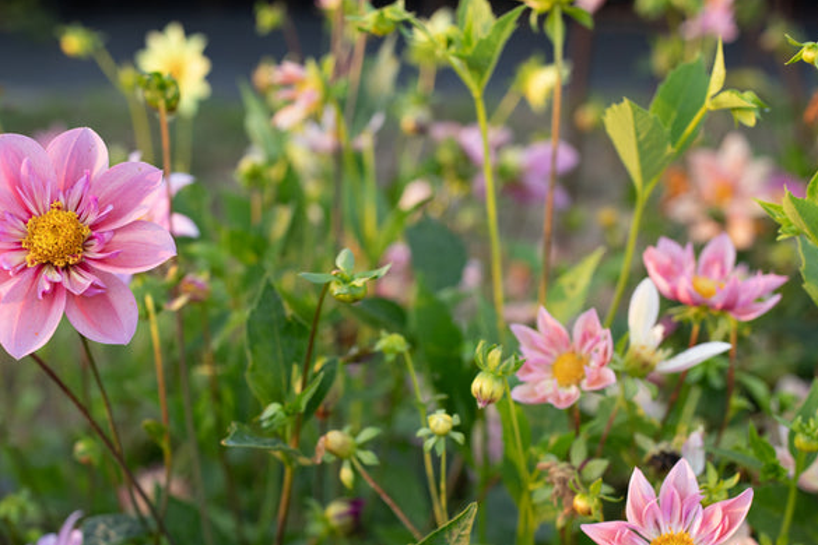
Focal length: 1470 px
How wide does the hand have to open to take the yellow center disc florets located at x=55, y=238?
About 2.2 centimeters.

For this image, determine the depth of the yellow center disc florets located at x=55, y=238.
About 55.1 centimeters.

What's the distance to the pink dahlia flower located at x=53, y=239 from the camera position?
About 55.2 centimeters.

